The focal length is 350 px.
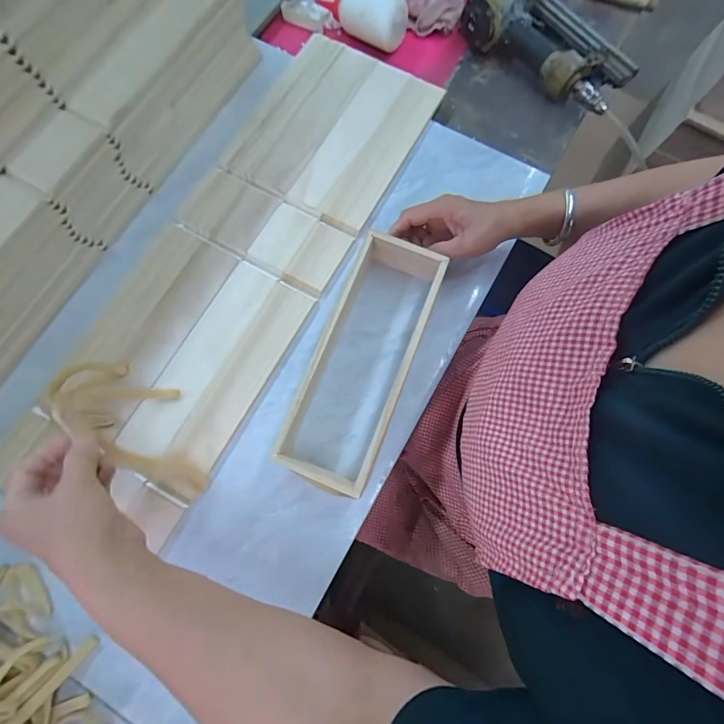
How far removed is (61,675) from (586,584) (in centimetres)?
49.2

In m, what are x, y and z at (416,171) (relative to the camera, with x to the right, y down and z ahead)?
(0.077, -0.269, 0.501)

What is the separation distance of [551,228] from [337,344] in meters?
0.276

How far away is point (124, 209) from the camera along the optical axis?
470 mm

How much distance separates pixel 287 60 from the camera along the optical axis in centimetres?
54.5

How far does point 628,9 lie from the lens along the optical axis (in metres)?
0.561

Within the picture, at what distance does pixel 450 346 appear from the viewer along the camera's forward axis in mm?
442

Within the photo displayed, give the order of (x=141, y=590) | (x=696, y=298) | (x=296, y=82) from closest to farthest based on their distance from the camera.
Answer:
(x=696, y=298)
(x=141, y=590)
(x=296, y=82)

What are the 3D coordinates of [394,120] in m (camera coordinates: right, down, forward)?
(0.048, -0.352, 0.517)

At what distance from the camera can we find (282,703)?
8.16 inches

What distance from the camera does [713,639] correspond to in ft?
0.361

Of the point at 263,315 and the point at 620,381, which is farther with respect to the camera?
the point at 263,315

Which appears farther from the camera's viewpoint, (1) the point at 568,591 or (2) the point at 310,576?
(2) the point at 310,576

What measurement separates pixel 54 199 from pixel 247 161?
9.07 inches

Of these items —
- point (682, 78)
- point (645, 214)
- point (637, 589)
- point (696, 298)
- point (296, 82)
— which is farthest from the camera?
point (682, 78)

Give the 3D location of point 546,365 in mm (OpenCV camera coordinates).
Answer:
(114, 2, 218)

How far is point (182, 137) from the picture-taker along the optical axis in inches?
18.84

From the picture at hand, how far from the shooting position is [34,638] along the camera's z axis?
0.358 m

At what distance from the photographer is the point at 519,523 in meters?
0.196

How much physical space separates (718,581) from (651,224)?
0.189 meters

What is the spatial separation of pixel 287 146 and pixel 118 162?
0.700ft

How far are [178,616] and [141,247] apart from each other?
430 mm

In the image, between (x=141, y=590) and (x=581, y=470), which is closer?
(x=581, y=470)
